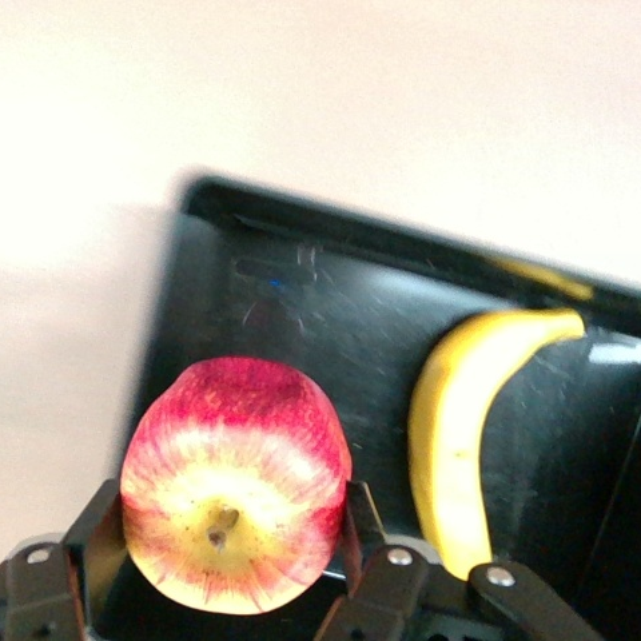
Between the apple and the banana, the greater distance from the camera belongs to the banana.
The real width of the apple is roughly 6cm.
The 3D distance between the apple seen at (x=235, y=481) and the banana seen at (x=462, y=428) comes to 21cm.
